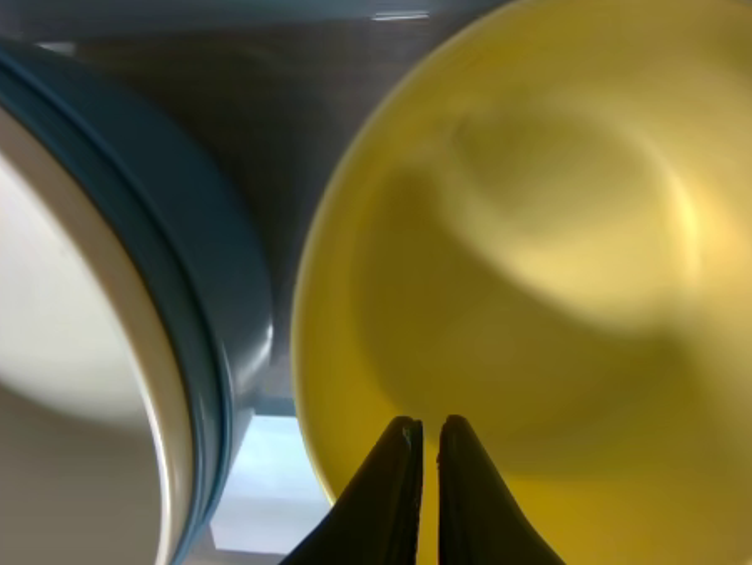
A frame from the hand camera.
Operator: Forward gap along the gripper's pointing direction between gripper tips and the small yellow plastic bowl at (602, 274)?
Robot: 6.6cm
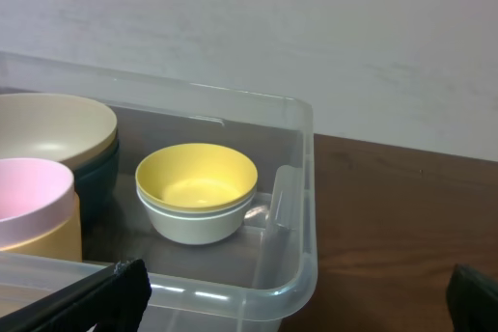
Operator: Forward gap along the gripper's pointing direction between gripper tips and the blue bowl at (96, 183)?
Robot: 18.2cm
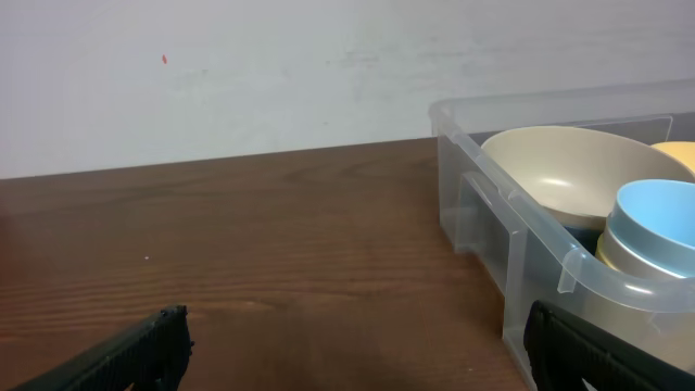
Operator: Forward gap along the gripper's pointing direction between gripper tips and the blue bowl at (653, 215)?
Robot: 11.7cm
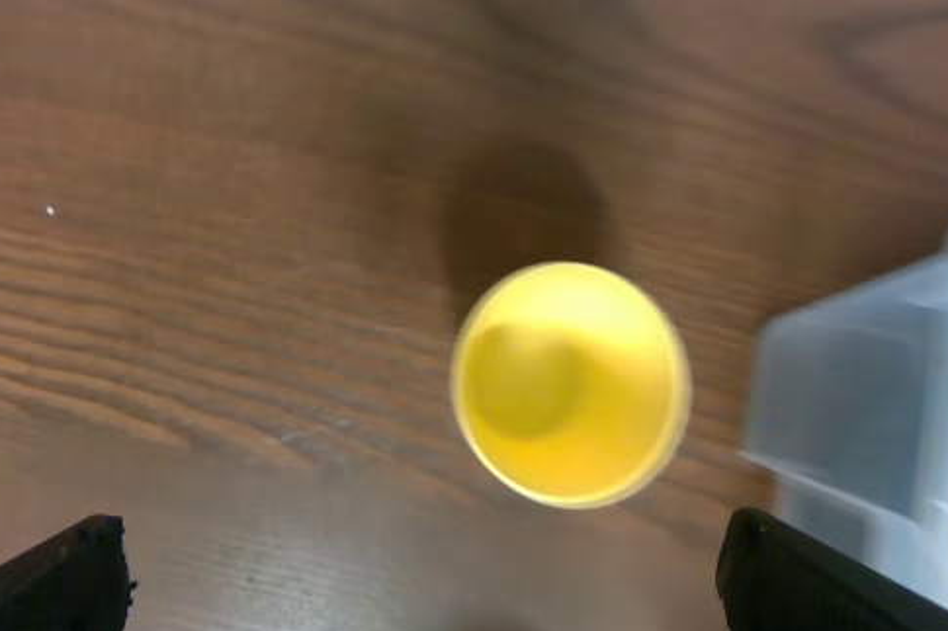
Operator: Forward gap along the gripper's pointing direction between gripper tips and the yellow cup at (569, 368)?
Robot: 17.7cm
